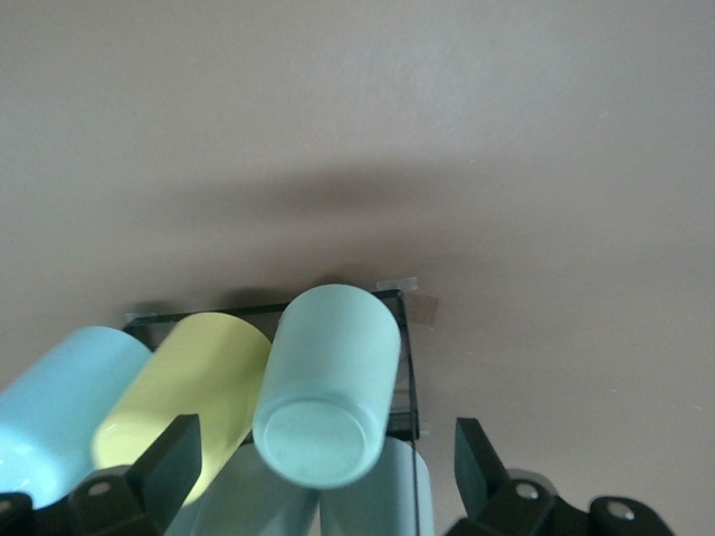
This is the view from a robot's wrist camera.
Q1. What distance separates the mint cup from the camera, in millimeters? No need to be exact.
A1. 185

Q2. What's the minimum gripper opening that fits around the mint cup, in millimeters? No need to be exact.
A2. 62

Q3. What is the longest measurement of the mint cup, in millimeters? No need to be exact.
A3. 105

